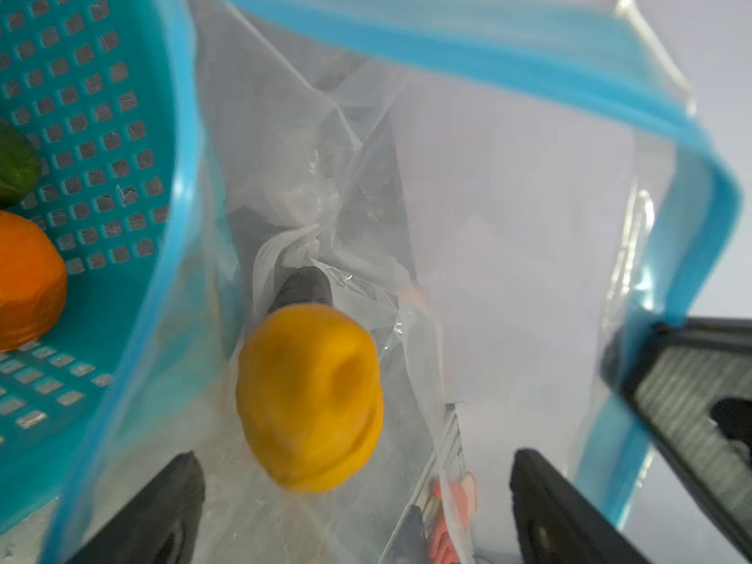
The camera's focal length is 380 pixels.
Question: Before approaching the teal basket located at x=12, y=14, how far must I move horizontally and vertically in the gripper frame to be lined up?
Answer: left: 13.5 cm; up: 10.2 cm

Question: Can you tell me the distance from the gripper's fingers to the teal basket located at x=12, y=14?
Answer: 20.6 cm

